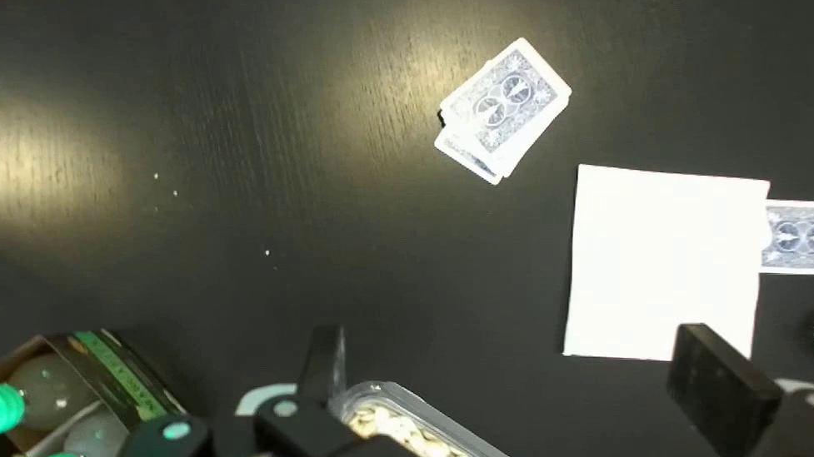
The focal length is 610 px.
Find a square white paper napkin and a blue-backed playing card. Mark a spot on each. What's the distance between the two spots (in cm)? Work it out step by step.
Square white paper napkin: at (664, 263), depth ≈ 51.7 cm
Blue-backed playing card: at (809, 237), depth ≈ 52.6 cm
Offset across the image ≈ 13.1 cm
Depth offset = 52.6 - 51.7 = 0.9 cm
Straight-line distance = sqrt(offset across the image^2 + depth offset^2) = sqrt(13.1^2 + 0.9^2) = 13.1 cm
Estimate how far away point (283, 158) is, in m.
0.504
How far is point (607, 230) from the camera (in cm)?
51.6
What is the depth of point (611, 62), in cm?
52.0
